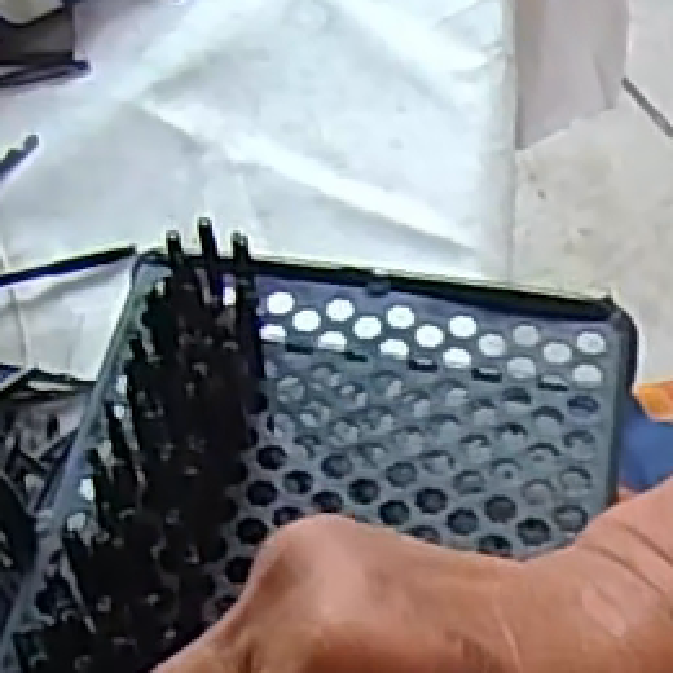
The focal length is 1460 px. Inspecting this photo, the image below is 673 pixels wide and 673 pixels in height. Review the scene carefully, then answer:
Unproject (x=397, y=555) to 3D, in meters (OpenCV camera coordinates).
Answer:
(0.010, 0.038, 0.255)

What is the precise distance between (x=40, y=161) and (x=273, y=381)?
0.202 m

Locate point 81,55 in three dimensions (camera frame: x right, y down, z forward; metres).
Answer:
(-0.108, -0.119, 0.607)

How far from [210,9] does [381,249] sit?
0.513ft

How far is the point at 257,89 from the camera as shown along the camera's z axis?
592mm

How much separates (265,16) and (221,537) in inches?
12.03

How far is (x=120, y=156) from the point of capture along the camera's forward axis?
1.869ft

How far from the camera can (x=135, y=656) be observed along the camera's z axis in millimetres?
321

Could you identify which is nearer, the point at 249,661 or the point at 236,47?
the point at 249,661

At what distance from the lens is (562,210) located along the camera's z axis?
1308mm

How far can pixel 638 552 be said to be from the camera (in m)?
0.284

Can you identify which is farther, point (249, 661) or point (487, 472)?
point (487, 472)

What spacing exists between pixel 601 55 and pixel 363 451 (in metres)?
0.562

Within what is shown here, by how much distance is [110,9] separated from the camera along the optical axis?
619 millimetres

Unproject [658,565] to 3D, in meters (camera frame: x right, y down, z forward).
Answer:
(0.059, 0.042, 0.279)

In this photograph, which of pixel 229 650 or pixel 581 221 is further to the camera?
pixel 581 221

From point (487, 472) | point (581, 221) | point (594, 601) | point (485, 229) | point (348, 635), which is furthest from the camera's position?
point (581, 221)

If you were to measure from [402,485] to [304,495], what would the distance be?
1.02 inches

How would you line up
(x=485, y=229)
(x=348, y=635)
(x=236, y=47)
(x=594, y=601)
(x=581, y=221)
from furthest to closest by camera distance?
(x=581, y=221), (x=236, y=47), (x=485, y=229), (x=594, y=601), (x=348, y=635)

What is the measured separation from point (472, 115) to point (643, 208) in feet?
2.495

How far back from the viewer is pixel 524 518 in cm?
37.9

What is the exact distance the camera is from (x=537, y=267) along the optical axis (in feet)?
4.235

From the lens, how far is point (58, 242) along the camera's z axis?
0.538 m
